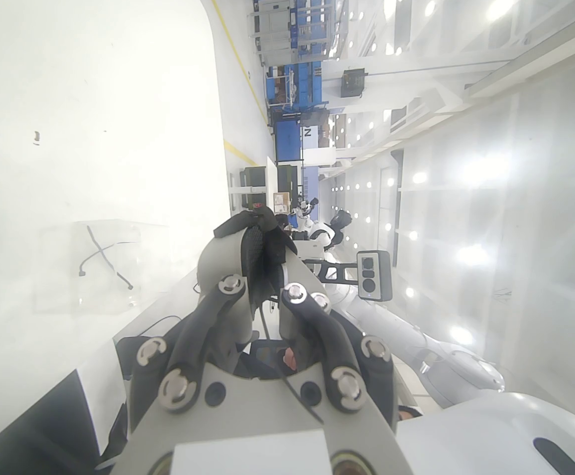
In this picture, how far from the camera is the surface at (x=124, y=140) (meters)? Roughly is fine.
0.27 meters
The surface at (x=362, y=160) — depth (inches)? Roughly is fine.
273 inches
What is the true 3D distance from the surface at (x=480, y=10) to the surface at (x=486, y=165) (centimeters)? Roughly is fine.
276 centimeters
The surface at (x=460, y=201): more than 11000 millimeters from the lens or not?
no
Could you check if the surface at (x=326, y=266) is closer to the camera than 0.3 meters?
no
